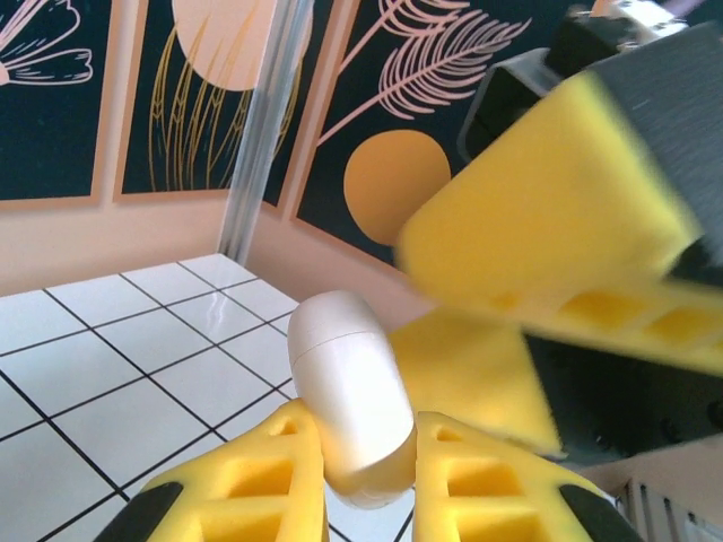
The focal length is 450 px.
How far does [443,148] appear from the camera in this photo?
2.108 feet

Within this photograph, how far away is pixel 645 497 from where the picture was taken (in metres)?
0.577

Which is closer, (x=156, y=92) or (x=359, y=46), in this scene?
(x=156, y=92)

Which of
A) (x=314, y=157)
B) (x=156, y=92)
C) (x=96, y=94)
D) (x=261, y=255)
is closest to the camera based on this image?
(x=96, y=94)

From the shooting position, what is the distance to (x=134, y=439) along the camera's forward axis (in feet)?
1.314

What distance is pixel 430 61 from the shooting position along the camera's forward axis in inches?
24.67

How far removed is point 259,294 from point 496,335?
0.611 m

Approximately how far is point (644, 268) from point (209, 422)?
460 millimetres

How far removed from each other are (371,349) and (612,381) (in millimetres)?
92

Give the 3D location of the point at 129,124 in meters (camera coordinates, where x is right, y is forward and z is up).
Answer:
(-0.293, 0.564, 0.190)

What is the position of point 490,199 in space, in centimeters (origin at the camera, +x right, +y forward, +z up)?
(2.0, 6.9, 1.1)

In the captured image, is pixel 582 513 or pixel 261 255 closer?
pixel 582 513

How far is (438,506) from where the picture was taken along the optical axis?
0.059 metres

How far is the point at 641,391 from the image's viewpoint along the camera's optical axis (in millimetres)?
125

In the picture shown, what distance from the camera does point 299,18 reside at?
69.0cm

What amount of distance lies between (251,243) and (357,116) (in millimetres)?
306

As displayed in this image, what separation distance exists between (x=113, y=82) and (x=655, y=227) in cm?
61.1

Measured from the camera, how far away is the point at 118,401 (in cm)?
43.3

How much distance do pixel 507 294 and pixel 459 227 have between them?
0.51 inches

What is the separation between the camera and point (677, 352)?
72 mm

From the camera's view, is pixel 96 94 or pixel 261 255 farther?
pixel 261 255

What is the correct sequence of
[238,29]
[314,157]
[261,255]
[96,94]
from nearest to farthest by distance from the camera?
1. [96,94]
2. [238,29]
3. [314,157]
4. [261,255]

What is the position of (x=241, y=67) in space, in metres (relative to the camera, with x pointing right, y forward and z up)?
(-0.180, 0.677, 0.315)
